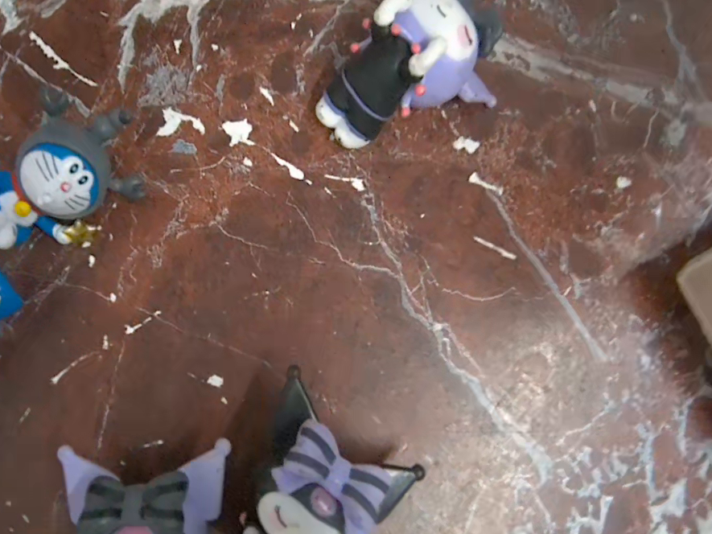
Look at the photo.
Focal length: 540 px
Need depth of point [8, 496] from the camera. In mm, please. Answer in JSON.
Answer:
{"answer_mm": 165}
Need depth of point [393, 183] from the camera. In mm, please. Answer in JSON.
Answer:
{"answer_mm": 197}
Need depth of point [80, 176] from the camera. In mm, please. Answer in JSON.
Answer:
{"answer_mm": 158}
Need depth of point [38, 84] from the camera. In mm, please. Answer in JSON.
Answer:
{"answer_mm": 184}
